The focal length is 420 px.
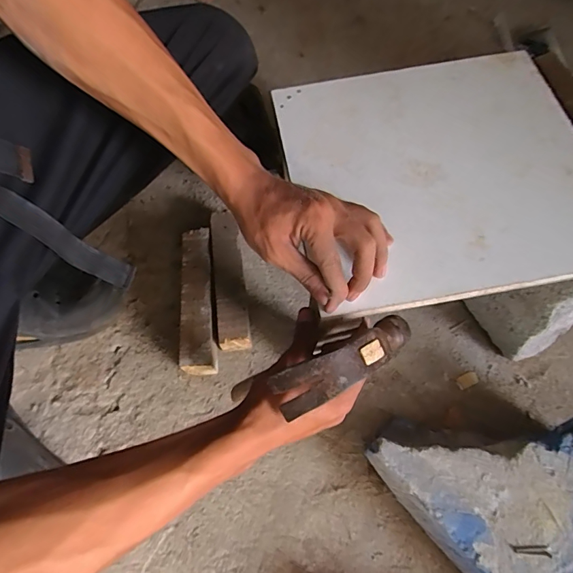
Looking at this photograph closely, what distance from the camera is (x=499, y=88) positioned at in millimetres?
444

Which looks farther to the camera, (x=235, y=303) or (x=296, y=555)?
(x=235, y=303)

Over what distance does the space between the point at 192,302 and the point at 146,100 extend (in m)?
0.283

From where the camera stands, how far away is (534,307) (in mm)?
452

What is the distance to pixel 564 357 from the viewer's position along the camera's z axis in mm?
549

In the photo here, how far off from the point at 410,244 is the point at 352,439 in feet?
0.859

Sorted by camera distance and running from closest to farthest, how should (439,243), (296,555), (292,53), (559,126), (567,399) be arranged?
1. (439,243)
2. (559,126)
3. (296,555)
4. (567,399)
5. (292,53)

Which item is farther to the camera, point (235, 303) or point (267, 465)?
point (235, 303)

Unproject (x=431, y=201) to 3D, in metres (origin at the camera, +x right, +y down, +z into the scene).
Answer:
(0.135, -0.079, 0.389)

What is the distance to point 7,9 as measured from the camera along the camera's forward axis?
274 mm

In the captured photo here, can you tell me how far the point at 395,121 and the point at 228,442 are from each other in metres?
0.352

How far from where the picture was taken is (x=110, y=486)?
24.0cm

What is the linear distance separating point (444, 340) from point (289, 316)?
0.210 meters

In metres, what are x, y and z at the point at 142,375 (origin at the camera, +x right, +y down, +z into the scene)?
(-0.187, 0.116, 0.543)

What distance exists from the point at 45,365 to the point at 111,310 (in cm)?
11.5

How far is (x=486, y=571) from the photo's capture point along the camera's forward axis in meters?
0.388

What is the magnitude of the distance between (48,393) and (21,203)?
30.4 cm

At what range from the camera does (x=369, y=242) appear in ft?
1.063

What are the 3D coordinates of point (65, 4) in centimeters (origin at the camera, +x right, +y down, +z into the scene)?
(-14.2, -18.2, 27.0)

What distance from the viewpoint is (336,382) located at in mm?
302

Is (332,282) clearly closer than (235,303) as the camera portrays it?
Yes

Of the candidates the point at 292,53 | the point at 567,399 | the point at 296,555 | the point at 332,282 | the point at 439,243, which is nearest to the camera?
the point at 332,282

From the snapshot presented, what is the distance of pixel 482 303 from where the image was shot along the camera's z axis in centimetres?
53.2
